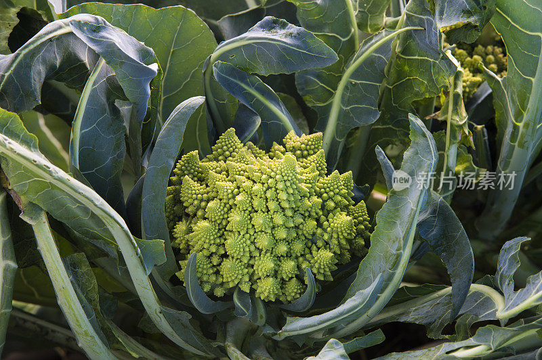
Given the broad green leaf at (x=381, y=249) and the plant stem at (x=345, y=82), return the one farther from the camera. Reply in plain English.
Seen from the camera, of the broad green leaf at (x=381, y=249) and the plant stem at (x=345, y=82) the further one is the plant stem.

I want to know how far point (x=299, y=254) is from the camera. Reply in plain English.
Point (x=299, y=254) has a depth from the camera of 19.1 in.

Work out how far point (x=29, y=172) is from the camera's viewpoint. Reply in plain English.
Point (x=29, y=172) sits 16.6 in from the camera.

distance camera the fractal floret at (x=263, y=216)
Reply in plain English.
In camera coordinates, the fractal floret at (x=263, y=216) has a depth of 18.8 in.

